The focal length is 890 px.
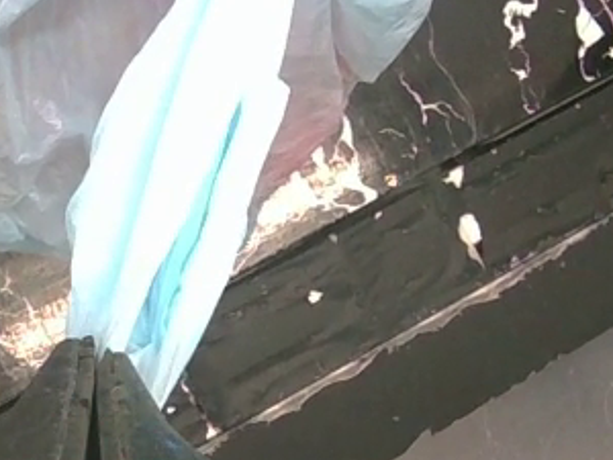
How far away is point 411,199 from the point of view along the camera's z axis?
46.8cm

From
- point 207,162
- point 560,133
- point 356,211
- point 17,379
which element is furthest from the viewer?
point 560,133

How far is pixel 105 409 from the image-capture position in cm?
11.1

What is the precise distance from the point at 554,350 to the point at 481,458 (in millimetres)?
70

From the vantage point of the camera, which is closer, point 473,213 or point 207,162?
point 207,162

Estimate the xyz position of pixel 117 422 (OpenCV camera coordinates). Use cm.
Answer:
(-2.3, 2.3, 10.3)

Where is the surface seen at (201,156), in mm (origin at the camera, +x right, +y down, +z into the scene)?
(-18, -12, 151)

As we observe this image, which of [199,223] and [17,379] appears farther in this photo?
[17,379]

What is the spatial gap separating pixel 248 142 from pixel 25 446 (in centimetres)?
7.6

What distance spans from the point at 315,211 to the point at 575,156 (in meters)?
0.150

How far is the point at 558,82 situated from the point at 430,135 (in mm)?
79

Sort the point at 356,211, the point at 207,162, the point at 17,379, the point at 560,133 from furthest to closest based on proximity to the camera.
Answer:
1. the point at 560,133
2. the point at 356,211
3. the point at 17,379
4. the point at 207,162

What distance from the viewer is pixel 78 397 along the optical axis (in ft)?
0.373

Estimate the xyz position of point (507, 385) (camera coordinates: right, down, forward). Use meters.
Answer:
(0.102, 0.082, 0.494)

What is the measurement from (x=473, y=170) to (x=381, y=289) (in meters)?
0.078

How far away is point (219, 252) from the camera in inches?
5.99

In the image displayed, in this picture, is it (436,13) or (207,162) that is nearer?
(207,162)

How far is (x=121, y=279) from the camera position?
14.6 cm

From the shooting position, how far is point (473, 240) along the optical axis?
0.483 metres

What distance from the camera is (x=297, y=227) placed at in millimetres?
440

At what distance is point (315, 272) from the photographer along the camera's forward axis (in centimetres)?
44.8

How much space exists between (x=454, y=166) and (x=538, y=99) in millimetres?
57

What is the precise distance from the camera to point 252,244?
0.433m
